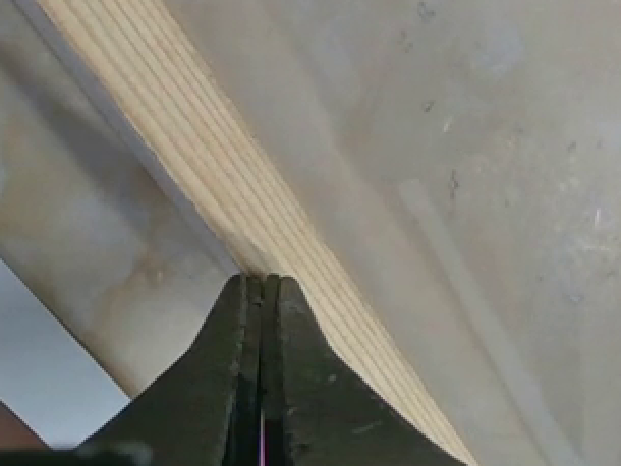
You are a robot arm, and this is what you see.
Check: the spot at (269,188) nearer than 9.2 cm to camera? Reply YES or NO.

NO

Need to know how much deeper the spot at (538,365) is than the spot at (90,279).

approximately 6.7 cm

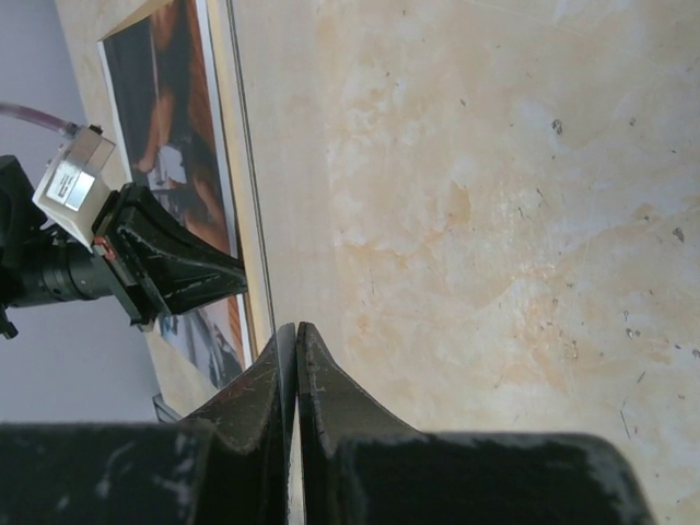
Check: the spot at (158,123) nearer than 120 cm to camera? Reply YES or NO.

YES

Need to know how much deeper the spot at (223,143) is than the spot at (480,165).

approximately 16.4 cm

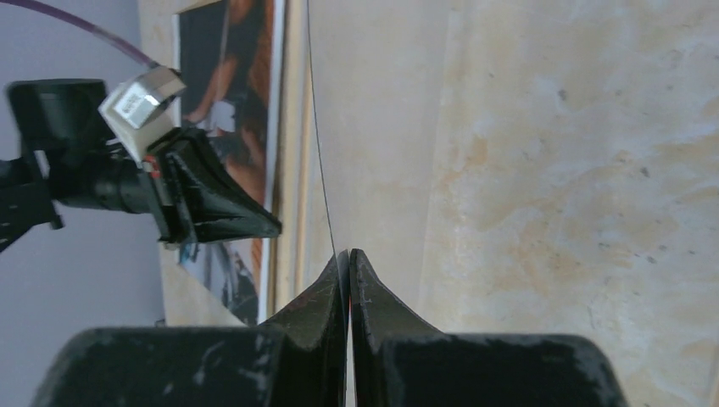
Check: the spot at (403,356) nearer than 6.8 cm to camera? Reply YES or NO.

YES

